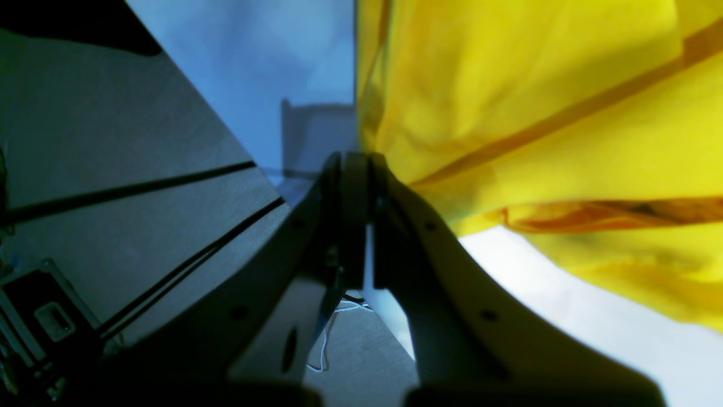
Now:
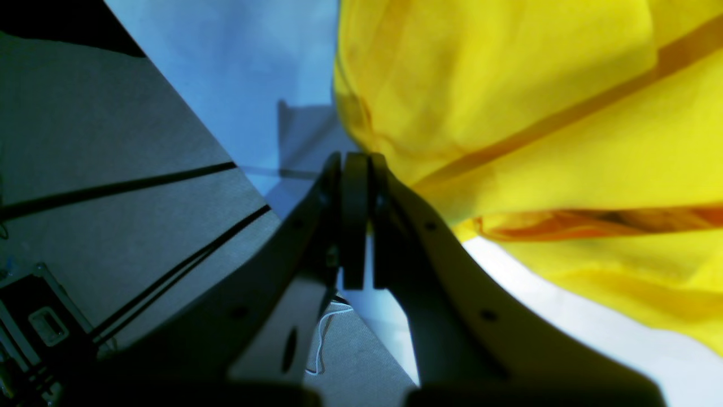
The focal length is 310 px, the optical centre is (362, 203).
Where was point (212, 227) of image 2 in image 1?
[218, 225]
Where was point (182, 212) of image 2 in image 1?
[188, 209]
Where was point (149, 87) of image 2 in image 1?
[157, 85]
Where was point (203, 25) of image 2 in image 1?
[216, 24]
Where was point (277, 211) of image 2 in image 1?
[288, 208]
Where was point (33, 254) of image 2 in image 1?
[42, 251]
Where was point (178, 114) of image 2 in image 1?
[184, 112]
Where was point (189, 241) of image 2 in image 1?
[195, 238]
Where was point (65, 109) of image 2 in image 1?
[73, 107]
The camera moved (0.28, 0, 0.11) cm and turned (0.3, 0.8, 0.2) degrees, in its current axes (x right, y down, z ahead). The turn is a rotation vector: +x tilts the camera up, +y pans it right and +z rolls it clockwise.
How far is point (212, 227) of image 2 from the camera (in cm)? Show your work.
Same point in image 1: (218, 225)
Lens distortion: small
Corrected for the turn = (218, 225) rotated by (-0.3, -0.8, -0.2) degrees = (213, 227)
Parallax in x = 213 - 212 = 1 px, too small to triangulate
Depth by eye ~ 104.5 cm
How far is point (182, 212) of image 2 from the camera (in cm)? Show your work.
Same point in image 1: (188, 209)
Lens distortion: small
Corrected for the turn = (188, 209) rotated by (-0.3, -0.8, -0.2) degrees = (182, 211)
Parallax in y = 211 - 212 = -1 px, too small to triangulate
Depth by eye ~ 105.6 cm
